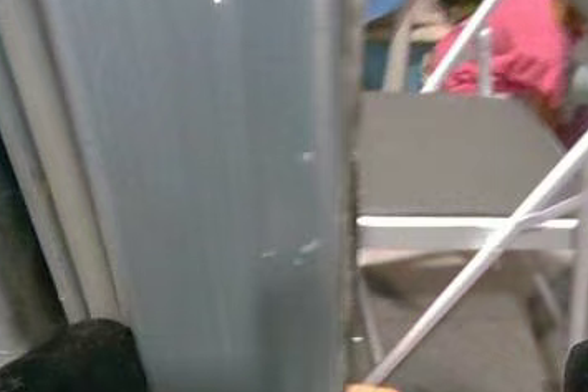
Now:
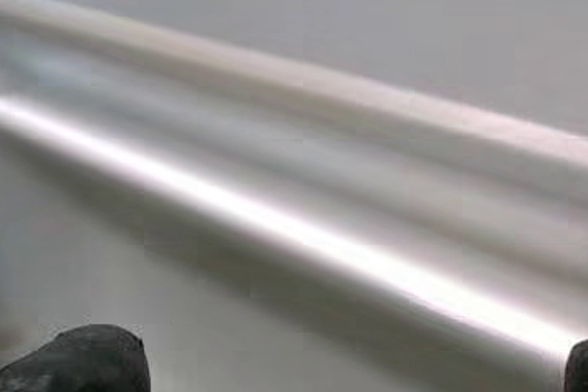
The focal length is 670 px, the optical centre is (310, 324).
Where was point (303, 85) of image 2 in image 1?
out of view
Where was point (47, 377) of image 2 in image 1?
on the gripper
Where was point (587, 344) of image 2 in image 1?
on the gripper
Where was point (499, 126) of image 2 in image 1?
out of view
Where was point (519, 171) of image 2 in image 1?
out of view
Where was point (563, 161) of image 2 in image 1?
out of view
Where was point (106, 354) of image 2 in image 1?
on the gripper
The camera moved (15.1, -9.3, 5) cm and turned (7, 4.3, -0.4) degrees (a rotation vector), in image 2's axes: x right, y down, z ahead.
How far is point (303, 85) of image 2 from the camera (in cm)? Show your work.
In image 1: out of view, so can't triangulate
Estimated depth ≈ 18.3 cm
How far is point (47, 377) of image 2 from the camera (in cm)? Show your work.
In image 1: it moves with the camera, so can't triangulate
Estimated depth ≈ 7.3 cm
